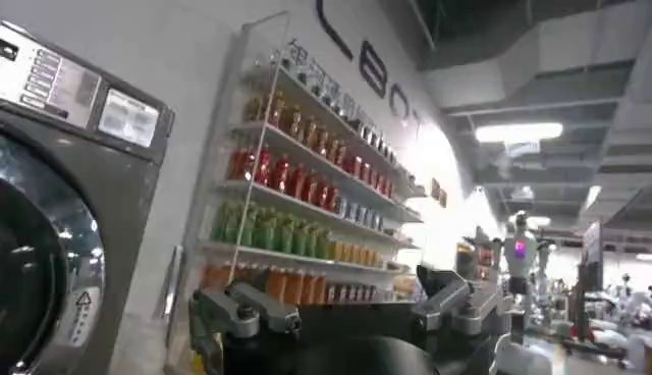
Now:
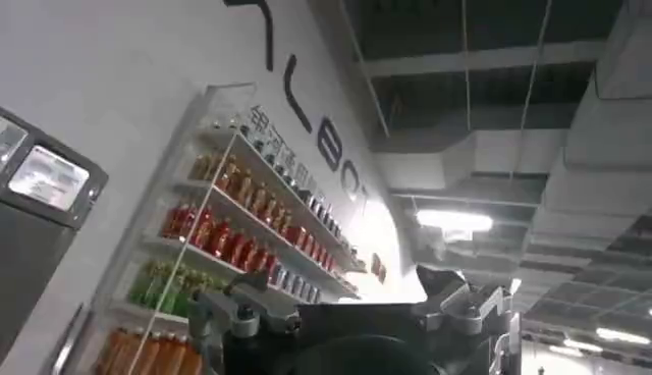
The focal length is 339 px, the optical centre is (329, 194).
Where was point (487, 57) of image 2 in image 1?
out of view
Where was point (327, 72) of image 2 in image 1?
out of view
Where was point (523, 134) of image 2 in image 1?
[600, 14]
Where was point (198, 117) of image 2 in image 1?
[239, 60]
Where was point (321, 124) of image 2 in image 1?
[361, 50]
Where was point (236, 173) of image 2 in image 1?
[285, 109]
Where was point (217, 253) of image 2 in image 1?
[281, 188]
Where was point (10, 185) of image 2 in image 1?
[99, 127]
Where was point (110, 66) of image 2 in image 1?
[149, 22]
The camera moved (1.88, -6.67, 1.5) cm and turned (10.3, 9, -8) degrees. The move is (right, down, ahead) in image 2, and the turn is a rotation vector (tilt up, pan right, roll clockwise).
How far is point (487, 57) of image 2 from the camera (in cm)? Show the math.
Same point in image 1: out of view, so can't triangulate
Depth by eye ≈ 360.8 cm
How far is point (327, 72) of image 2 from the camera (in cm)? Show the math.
Same point in image 1: out of view, so can't triangulate
Depth by eye ≈ 360.5 cm
